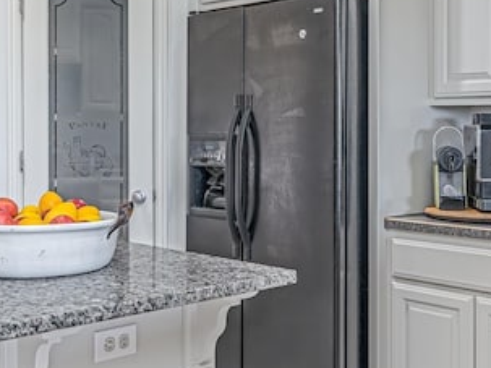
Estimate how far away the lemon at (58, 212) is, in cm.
194.3
